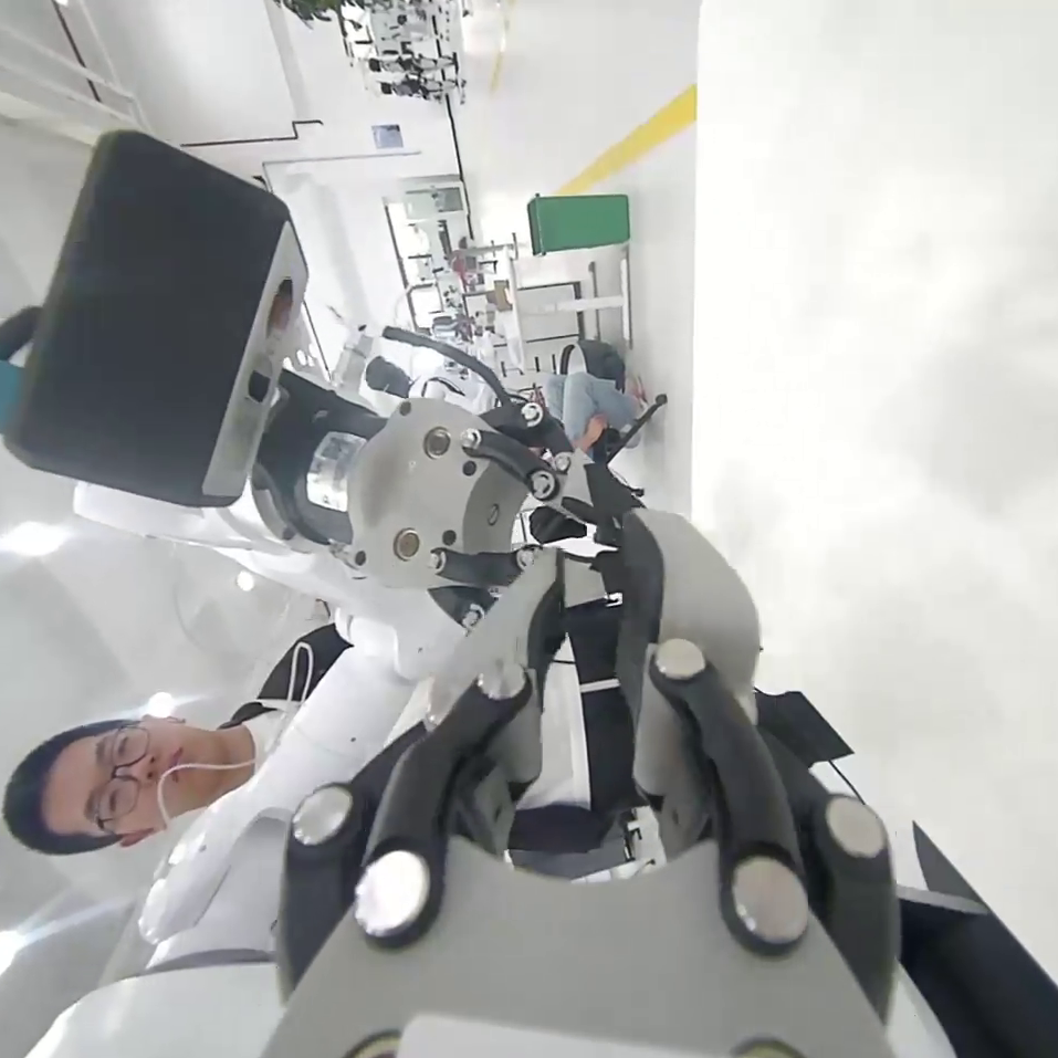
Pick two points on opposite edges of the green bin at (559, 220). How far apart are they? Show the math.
Physical size ≈ 51.4 cm
Opposite edges: (529, 225), (629, 221)
Apparent size = √((629 - 529)² + (225 - 221)²) = 100 px
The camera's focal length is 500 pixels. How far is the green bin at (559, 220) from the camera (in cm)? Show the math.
Depth = focal length · physical size / apparent size = 500 · 51.4 / 100 = 257.0 cm
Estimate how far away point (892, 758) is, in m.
0.358
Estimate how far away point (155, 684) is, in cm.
601.3
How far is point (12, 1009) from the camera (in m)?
3.821
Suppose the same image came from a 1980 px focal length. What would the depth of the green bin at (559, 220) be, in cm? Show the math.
Depth = focal length · physical size / apparent size = 1980 · 51.4 / 100 = 1017.7 cm
